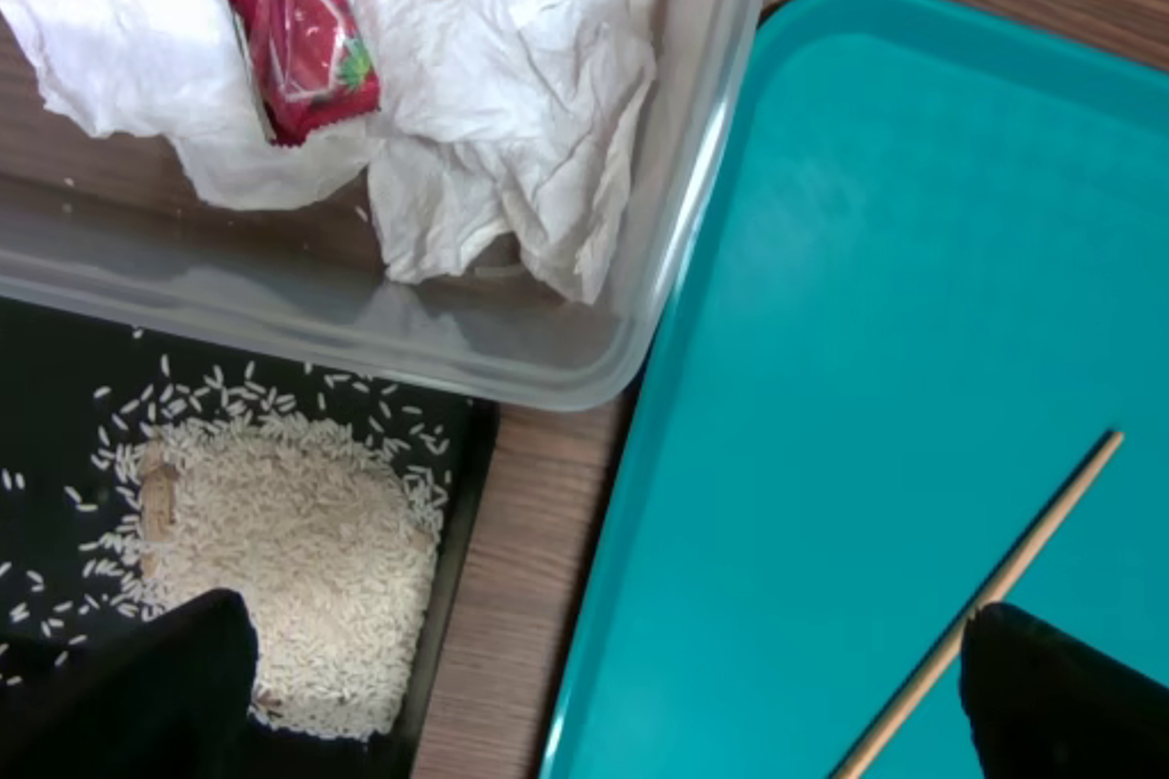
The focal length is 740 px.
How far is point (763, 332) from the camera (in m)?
0.28
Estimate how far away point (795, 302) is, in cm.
28.2
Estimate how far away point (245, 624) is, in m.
0.09
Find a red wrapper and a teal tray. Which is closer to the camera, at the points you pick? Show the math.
Red wrapper: pixel (318, 83), depth ~ 21.9 cm
Teal tray: pixel (1012, 266), depth ~ 28.9 cm
Compare the depths: 21.9 < 28.9
Answer: red wrapper
